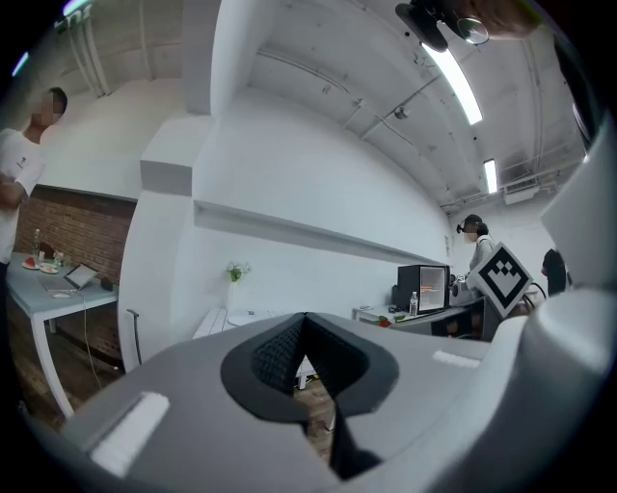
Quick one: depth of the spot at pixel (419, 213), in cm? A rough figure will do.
210 centimetres
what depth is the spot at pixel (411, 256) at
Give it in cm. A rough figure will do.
184 centimetres
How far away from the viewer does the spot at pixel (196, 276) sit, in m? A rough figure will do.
0.80 metres
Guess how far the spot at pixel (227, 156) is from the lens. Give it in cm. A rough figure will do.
86 centimetres
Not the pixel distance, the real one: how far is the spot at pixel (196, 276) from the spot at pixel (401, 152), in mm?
3018 millimetres
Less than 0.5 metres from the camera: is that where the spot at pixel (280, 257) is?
No
